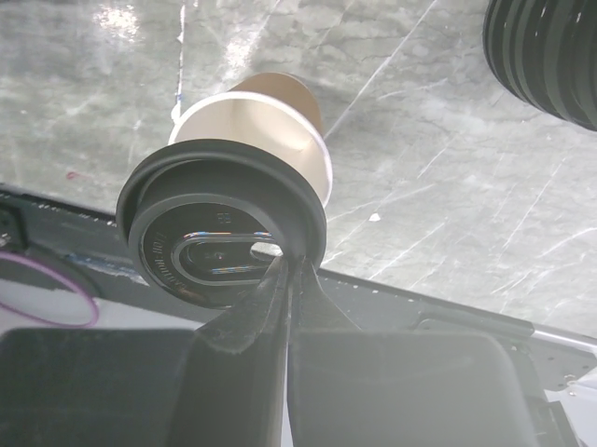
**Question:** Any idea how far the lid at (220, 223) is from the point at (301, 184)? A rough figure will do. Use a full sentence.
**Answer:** Going straight from the lid at (220, 223) to the point at (301, 184) covers 3 cm.

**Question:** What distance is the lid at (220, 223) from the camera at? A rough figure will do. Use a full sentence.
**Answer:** Measured from the camera, the lid at (220, 223) is 14 cm away.

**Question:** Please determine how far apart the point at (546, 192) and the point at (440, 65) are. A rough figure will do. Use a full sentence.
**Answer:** distance from the point at (546, 192) to the point at (440, 65) is roughly 13 cm

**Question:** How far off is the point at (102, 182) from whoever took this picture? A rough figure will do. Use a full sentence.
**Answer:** The depth at the point at (102, 182) is 32 cm.

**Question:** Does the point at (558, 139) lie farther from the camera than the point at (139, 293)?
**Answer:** no

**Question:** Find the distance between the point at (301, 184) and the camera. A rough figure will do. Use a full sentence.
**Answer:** The estimated depth of the point at (301, 184) from the camera is 14 cm.

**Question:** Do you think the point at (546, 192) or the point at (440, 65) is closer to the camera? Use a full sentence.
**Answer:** Of the point at (546, 192) and the point at (440, 65), the camera is closer to the point at (440, 65).

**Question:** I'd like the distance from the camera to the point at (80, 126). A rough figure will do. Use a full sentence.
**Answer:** The z-distance from the camera to the point at (80, 126) is 29 cm.

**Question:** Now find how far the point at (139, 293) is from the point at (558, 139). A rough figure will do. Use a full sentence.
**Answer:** As the crow flies, the point at (558, 139) to the point at (139, 293) is 41 cm.

